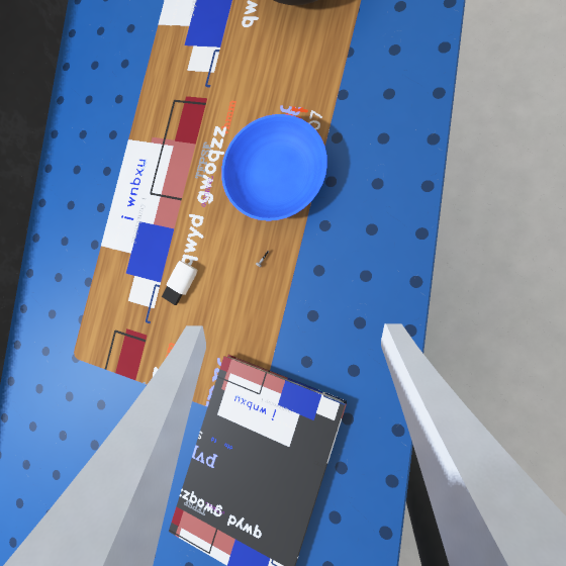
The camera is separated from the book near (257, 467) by 33.9 centimetres.
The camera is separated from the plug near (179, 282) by 37.7 centimetres.
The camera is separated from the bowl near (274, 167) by 37.1 centimetres.
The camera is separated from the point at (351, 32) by 36.5 centimetres.
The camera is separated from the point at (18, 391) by 43.8 centimetres.
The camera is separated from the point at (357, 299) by 34.1 centimetres.
